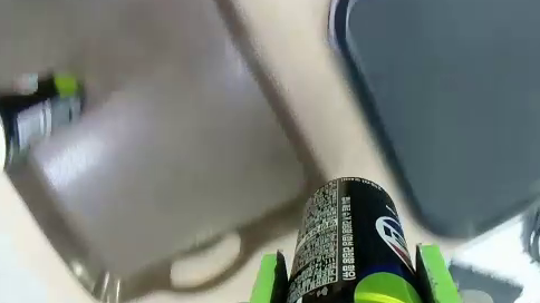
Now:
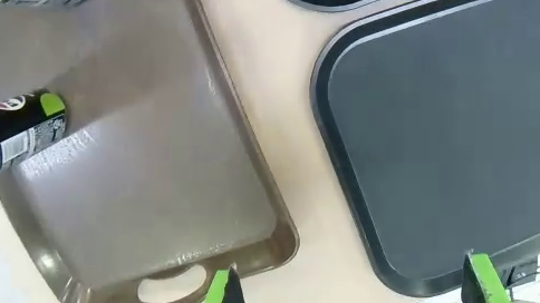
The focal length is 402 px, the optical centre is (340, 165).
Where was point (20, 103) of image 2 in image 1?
[34, 87]
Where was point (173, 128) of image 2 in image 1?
[192, 91]
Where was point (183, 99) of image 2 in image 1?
[200, 60]
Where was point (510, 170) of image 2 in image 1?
[536, 98]
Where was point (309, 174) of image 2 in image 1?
[337, 121]
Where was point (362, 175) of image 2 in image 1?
[390, 116]
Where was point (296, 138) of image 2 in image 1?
[319, 85]
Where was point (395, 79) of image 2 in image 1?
[411, 15]
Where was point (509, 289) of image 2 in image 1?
out of view
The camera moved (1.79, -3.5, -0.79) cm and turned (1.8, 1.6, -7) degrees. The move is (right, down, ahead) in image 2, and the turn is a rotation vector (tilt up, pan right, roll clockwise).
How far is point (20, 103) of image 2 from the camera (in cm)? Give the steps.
In image 1: (34, 87)
Lens distortion: too large to triangulate
Estimated depth ≈ 24.3 cm
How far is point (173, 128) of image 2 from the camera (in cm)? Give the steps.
In image 1: (192, 91)
Lens distortion: too large to triangulate
Estimated depth ≈ 31.8 cm
